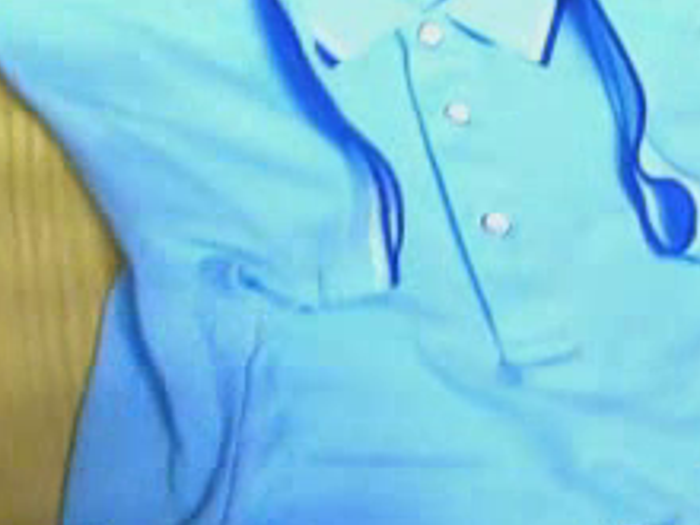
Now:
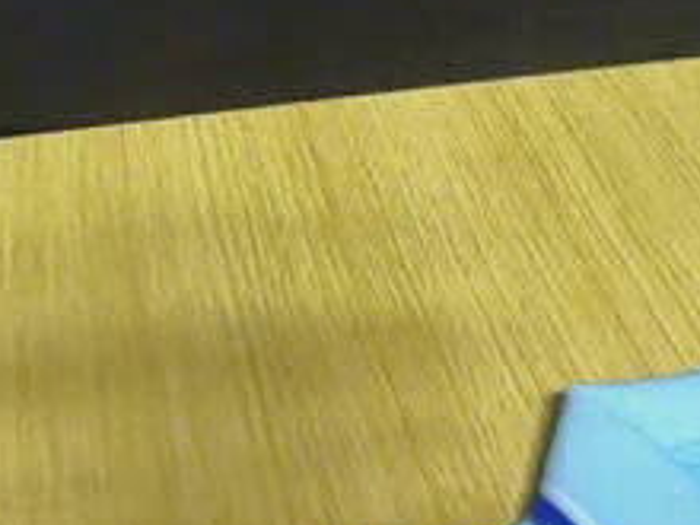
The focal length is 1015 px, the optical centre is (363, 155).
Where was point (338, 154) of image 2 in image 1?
out of view
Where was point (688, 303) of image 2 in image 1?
out of view
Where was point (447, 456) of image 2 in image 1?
out of view
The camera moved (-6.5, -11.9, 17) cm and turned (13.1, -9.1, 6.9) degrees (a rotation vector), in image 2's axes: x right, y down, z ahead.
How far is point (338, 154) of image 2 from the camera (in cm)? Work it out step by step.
In image 1: out of view, so can't triangulate
Estimated depth: about 36.1 cm
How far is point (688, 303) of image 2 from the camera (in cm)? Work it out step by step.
In image 1: out of view, so can't triangulate
Estimated depth: about 31.2 cm
